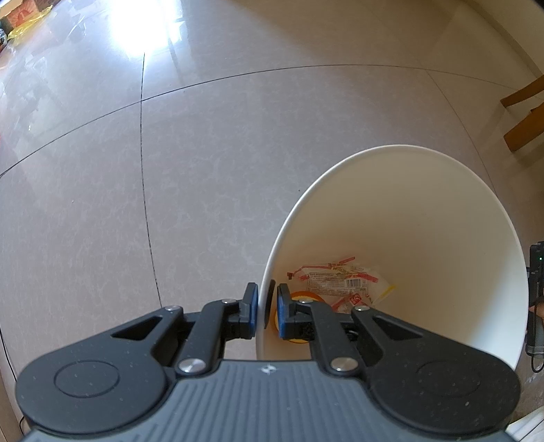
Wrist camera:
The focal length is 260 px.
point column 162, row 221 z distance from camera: 15.5 in
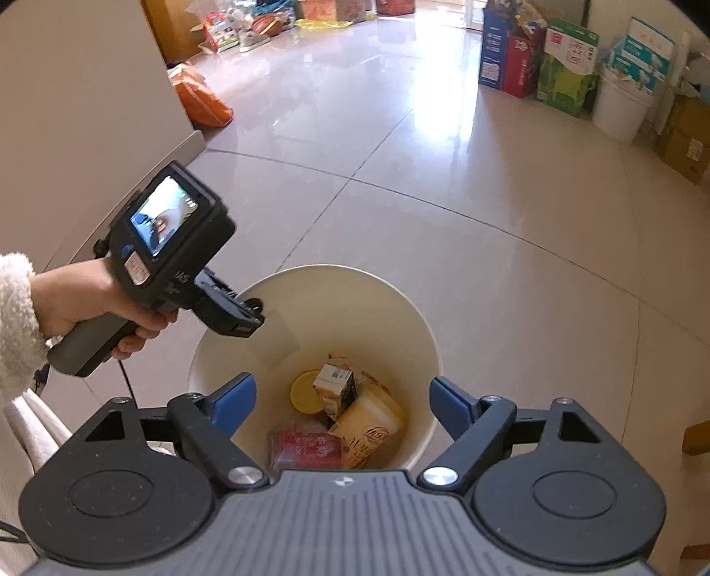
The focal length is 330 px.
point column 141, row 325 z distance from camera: 8.4 in
